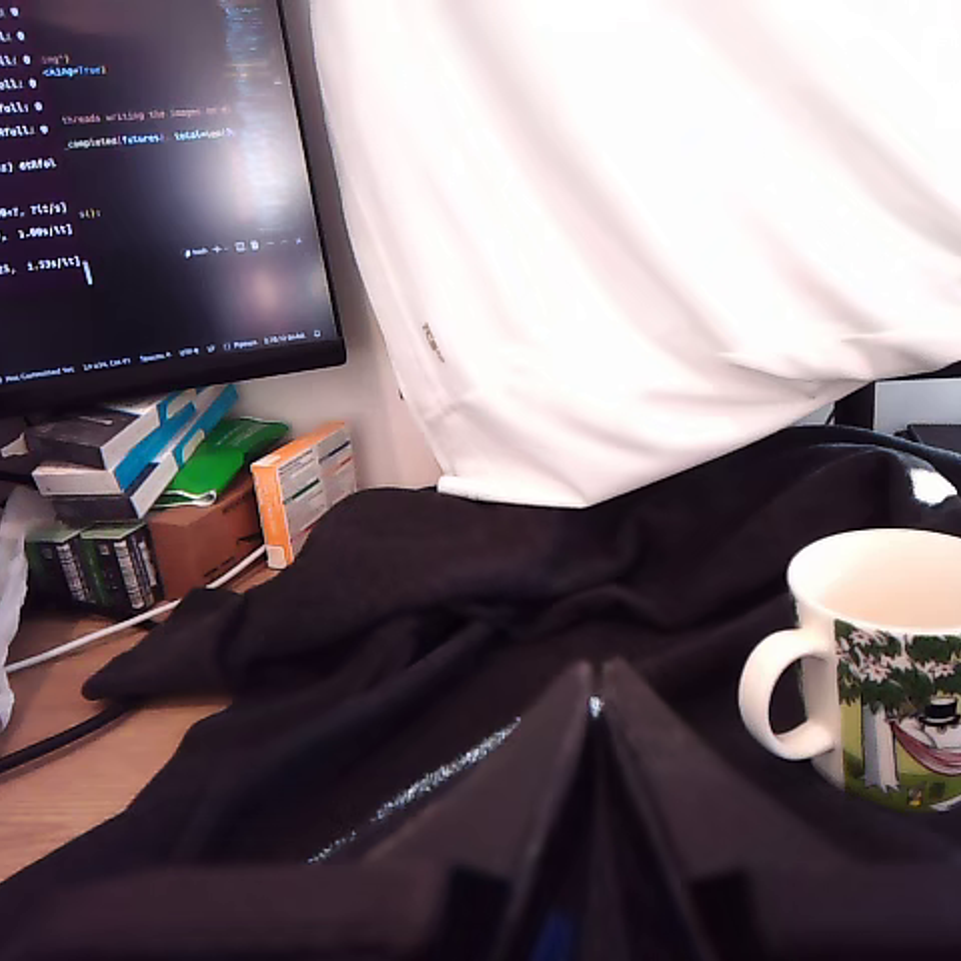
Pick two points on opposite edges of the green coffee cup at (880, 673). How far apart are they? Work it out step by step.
Real span ≈ 10.5 cm
Opposite edges: (851, 791), (916, 531)
Apparent span = √((916 - 851)² + (791 - 531)²) = 268 px
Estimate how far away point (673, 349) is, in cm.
46.7
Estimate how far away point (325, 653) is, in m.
0.45
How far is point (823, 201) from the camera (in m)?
0.42
